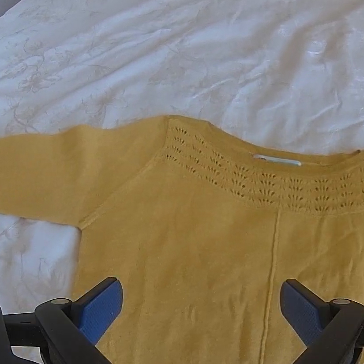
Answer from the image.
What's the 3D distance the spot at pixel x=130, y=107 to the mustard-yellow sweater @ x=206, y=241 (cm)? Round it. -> 23cm
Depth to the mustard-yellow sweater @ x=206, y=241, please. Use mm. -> 338mm
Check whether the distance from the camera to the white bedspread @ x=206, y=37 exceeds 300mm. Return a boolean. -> true
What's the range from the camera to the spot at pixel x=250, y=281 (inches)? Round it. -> 12in
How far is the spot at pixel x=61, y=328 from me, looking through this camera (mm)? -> 81mm
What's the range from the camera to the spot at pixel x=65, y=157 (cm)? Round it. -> 42cm
